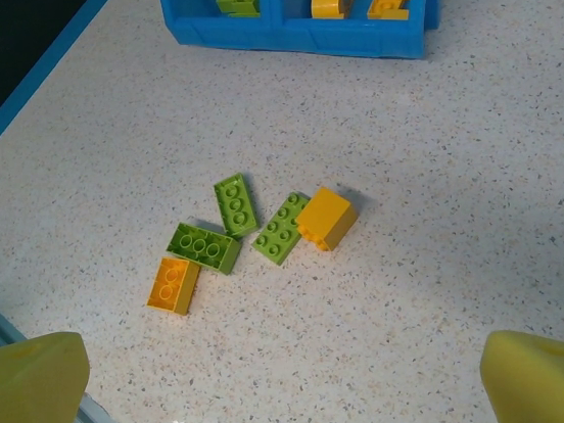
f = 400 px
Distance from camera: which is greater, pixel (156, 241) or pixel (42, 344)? pixel (156, 241)
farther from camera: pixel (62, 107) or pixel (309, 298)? pixel (62, 107)
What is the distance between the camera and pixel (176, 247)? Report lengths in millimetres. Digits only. 384
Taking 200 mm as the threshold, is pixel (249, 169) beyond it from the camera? yes
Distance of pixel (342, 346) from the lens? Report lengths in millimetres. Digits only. 313
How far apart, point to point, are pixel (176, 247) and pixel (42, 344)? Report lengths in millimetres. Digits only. 306
